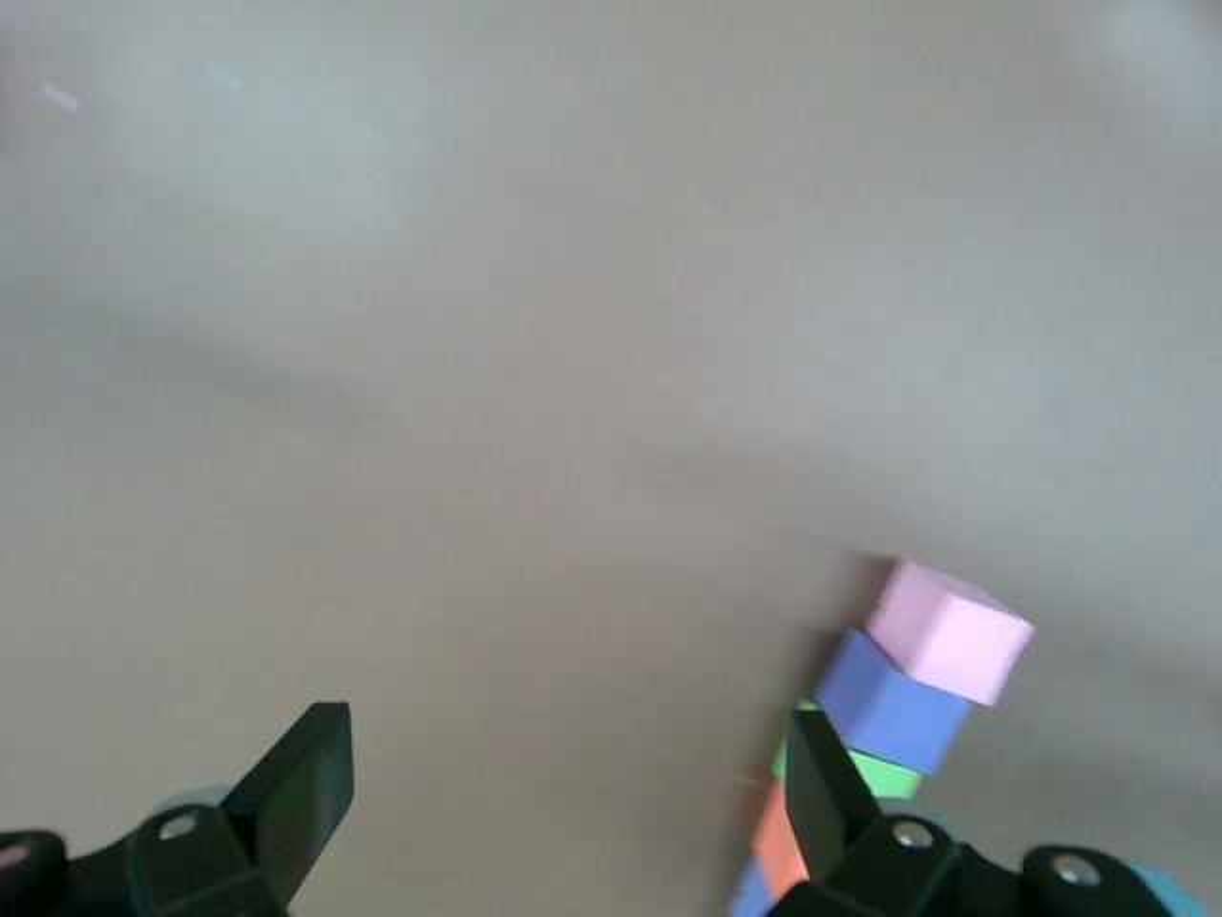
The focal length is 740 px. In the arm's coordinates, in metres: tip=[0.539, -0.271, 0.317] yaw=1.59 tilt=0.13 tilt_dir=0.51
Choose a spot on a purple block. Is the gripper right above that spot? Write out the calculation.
Purple block: at (892, 717)
Where the gripper would land: (570, 464)
Offset right in the picture ≈ 0.197 m
Offset up in the picture ≈ -0.157 m
Picture right, in the arm's axes = (cos(yaw), sin(yaw)) = (cos(1.59), sin(1.59)) = (-0.019, 1.000)
Picture up, in the arm's axes = (-sin(yaw), cos(yaw)) = (-1.000, -0.019)
Move = offset right * picture right + offset up * picture up = 0.197 * (-0.019, 1.000) + (-0.157) * (-1.000, -0.019) = (0.153, 0.200) m
Goal = tip + move = (0.539, -0.271) + (0.153, 0.200) = (0.692, -0.071) m
Distance to move = sqrt(0.153^2 + 0.200^2) = 0.252 m
Lined up (within 0.02 m)? 0.252 >= 0.02, so no
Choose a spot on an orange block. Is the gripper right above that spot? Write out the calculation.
Orange block: at (778, 854)
Where the gripper would land: (570, 464)
Offset right in the picture ≈ 0.136 m
Offset up in the picture ≈ -0.276 m
Picture right, in the arm's axes = (cos(yaw), sin(yaw)) = (cos(1.59), sin(1.59)) = (-0.019, 1.000)
Picture up, in the arm's axes = (-sin(yaw), cos(yaw)) = (-1.000, -0.019)
Move = offset right * picture right + offset up * picture up = 0.136 * (-0.019, 1.000) + (-0.276) * (-1.000, -0.019) = (0.273, 0.141) m
Goal = tip + move = (0.539, -0.271) + (0.273, 0.141) = (0.812, -0.130) m
Distance to move = sqrt(0.273^2 + 0.141^2) = 0.307 m
Lined up (within 0.02 m)? 0.307 >= 0.02, so no
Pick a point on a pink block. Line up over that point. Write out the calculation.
Pink block: at (951, 639)
Where the gripper would land: (570, 464)
Offset right in the picture ≈ 0.227 m
Offset up in the picture ≈ -0.102 m
Picture right, in the arm's axes = (cos(yaw), sin(yaw)) = (cos(1.59), sin(1.59)) = (-0.019, 1.000)
Picture up, in the arm's axes = (-sin(yaw), cos(yaw)) = (-1.000, -0.019)
Move = offset right * picture right + offset up * picture up = 0.227 * (-0.019, 1.000) + (-0.102) * (-1.000, -0.019) = (0.098, 0.229) m
Goal = tip + move = (0.539, -0.271) + (0.098, 0.229) = (0.637, -0.042) m
Distance to move = sqrt(0.098^2 + 0.229^2) = 0.249 m
Lined up before moving (within 0.02 m)? 0.249 >= 0.02, so no
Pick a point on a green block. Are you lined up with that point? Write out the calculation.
Green block: at (892, 782)
Where the gripper would land: (570, 464)
Offset right in the picture ≈ 0.202 m
Offset up in the picture ≈ -0.206 m
Picture right, in the arm's axes = (cos(yaw), sin(yaw)) = (cos(1.59), sin(1.59)) = (-0.019, 1.000)
Picture up, in the arm's axes = (-sin(yaw), cos(yaw)) = (-1.000, -0.019)
Move = offset right * picture right + offset up * picture up = 0.202 * (-0.019, 1.000) + (-0.206) * (-1.000, -0.019) = (0.202, 0.206) m
Goal = tip + move = (0.539, -0.271) + (0.202, 0.206) = (0.741, -0.065) m
Distance to move = sqrt(0.202^2 + 0.206^2) = 0.289 m
Lined up (within 0.02 m)? 0.289 >= 0.02, so no
